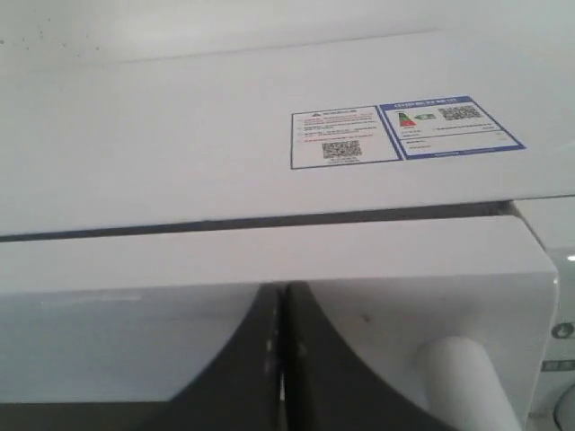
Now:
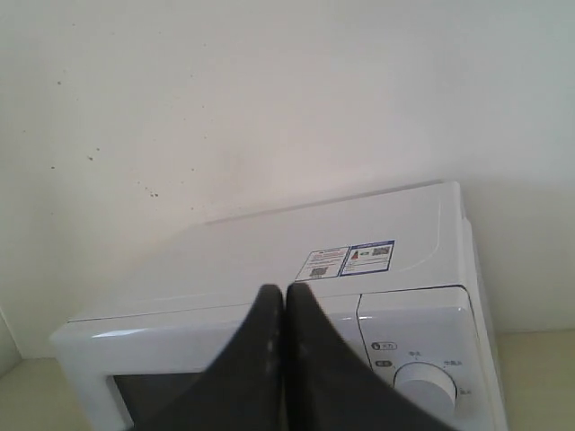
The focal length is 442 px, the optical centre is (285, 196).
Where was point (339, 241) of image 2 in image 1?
[341, 98]
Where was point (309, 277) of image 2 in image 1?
[325, 160]
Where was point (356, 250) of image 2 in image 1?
[398, 112]
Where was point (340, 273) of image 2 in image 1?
[403, 153]
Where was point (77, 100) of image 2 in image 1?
out of view
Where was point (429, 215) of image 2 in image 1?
[493, 62]
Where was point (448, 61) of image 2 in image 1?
out of view
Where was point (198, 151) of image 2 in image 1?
out of view
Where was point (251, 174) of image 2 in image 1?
out of view
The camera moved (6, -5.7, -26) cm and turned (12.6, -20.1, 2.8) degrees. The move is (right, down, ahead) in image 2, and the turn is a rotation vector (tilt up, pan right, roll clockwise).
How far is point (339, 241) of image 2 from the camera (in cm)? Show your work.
In image 1: (341, 98)
Lens distortion: small
Corrected for the turn = (341, 98) rotated by (-12.6, 20.1, -2.8) degrees = (507, 186)
Parallax in x = 507 − 339 = 168 px
Pixels from centre = 507 − 285 = 222 px
Depth = (focal length × move right − pixels from centre × move ahead) / parallax = (442 × 6 − 222 × (-26)) / 168 = (2652 − (-5772)) / 168 = 8424 / 168 = 50.1 cm
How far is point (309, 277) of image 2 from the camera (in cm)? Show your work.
In image 1: (325, 160)
Lens distortion: small
Corrected for the turn = (325, 160) rotated by (-12.6, 20.1, -2.8) degrees = (495, 254)
Parallax in x = 495 − 309 = 186 px
Pixels from centre = 495 − 285 = 210 px
Depth = (focal length × move right − pixels from centre × move ahead) / parallax = (442 × 6 − 210 × (-26)) / 186 = (2652 − (-5460)) / 186 = 8112 / 186 = 43.6 cm
